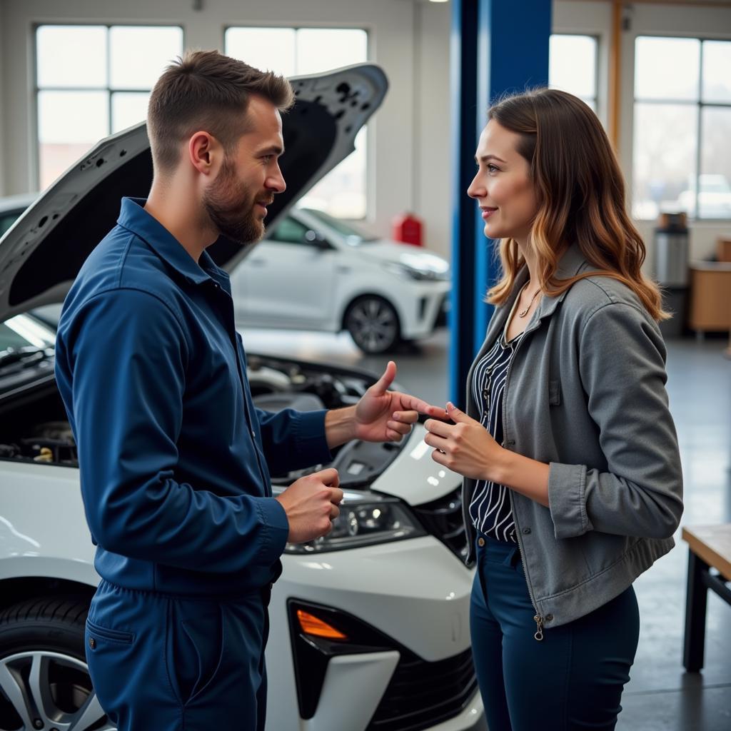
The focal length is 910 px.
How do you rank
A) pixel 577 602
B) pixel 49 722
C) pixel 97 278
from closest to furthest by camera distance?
pixel 97 278 < pixel 577 602 < pixel 49 722

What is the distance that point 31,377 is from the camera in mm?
2666

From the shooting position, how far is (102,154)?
1870mm

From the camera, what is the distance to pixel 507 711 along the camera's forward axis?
1.75 metres

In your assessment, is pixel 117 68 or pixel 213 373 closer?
pixel 213 373

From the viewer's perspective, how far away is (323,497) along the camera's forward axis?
55.6 inches

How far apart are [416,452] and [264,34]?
11.5 meters

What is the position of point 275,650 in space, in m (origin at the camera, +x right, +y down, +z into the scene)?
(-0.20, 0.64, 2.04)

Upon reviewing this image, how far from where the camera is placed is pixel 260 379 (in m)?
3.43

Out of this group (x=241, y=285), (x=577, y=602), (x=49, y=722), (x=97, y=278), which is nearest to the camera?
(x=97, y=278)

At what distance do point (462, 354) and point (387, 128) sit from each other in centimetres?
1011

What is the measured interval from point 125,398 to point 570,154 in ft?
2.84

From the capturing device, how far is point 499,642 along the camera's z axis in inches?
67.2

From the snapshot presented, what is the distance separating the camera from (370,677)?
2.09 m

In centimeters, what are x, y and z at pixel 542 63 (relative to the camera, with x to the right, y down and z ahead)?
(60, -102, 309)

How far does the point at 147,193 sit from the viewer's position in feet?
7.64

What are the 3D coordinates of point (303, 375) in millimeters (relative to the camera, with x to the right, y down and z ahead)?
(-249, 38, 3641)

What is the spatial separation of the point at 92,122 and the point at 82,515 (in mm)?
12165

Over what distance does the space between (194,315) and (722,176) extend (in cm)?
1351

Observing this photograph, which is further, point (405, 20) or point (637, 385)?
point (405, 20)

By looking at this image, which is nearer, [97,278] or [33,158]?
[97,278]

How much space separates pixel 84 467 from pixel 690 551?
2.48 meters

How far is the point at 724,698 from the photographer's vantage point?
2881 millimetres
